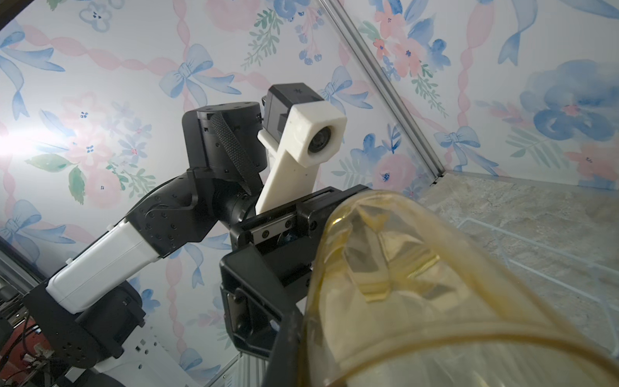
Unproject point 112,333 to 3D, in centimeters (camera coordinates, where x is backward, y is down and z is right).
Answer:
(-36.4, 18.4, -27.7)

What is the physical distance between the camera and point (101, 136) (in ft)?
1.995

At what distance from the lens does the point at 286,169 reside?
0.173 metres

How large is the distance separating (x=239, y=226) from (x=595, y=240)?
51.4 cm

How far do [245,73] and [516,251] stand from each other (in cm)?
68.6

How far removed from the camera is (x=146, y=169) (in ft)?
2.117

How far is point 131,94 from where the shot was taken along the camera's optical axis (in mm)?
607

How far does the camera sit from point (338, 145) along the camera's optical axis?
0.554ft

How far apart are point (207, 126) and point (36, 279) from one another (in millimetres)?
736

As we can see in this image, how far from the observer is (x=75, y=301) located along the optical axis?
0.324 meters

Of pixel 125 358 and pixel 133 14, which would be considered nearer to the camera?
pixel 125 358

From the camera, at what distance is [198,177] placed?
0.808 ft

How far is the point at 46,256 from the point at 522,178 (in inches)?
44.68

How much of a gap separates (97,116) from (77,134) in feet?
0.206

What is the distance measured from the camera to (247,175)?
0.233 m

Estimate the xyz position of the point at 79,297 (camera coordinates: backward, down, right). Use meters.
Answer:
(-0.321, 0.121, -0.287)

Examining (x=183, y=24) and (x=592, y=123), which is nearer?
(x=592, y=123)

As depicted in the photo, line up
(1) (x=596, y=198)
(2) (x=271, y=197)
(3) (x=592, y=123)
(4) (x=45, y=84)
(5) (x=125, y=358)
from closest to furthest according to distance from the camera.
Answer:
1. (2) (x=271, y=197)
2. (5) (x=125, y=358)
3. (3) (x=592, y=123)
4. (1) (x=596, y=198)
5. (4) (x=45, y=84)

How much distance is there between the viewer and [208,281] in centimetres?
73.2

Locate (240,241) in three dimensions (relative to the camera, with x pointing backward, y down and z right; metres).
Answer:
(-0.172, 0.030, -0.046)

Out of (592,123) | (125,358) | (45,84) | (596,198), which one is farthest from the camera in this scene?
(45,84)

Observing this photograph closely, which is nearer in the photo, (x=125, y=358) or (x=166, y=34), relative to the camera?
(x=125, y=358)

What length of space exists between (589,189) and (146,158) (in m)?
0.912
